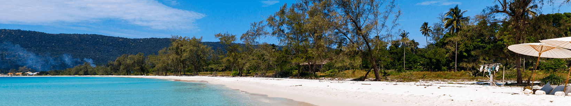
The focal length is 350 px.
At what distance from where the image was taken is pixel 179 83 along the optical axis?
32.0 metres

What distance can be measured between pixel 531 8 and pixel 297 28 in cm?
1826

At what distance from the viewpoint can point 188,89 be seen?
72.5 ft

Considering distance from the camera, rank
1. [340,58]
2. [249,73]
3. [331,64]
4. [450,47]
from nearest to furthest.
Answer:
[450,47] < [340,58] < [331,64] < [249,73]

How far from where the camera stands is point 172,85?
2829 centimetres

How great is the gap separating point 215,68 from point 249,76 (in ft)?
43.6

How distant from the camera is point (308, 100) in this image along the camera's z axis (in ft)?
41.1

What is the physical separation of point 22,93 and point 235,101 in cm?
1683

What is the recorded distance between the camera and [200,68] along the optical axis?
66.9 m

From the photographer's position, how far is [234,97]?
14.7 m

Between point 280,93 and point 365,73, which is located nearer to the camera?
point 280,93

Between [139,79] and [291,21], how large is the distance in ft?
117

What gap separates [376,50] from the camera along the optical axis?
24.7 m

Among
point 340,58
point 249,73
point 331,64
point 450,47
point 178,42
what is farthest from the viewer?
point 178,42

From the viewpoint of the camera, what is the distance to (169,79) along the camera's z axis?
46989 millimetres

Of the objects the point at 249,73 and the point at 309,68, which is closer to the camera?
the point at 309,68

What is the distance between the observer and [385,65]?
3032 cm

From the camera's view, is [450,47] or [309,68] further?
[309,68]

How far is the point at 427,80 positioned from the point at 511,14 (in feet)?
23.0

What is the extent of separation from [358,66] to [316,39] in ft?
13.4

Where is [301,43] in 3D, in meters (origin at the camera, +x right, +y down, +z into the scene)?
(1.47, -0.83, 32.41)

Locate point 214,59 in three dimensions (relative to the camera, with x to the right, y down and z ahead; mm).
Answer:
(-13441, 1273, 65035)

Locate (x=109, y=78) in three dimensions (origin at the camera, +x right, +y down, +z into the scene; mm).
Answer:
(-37097, 5287, 71515)
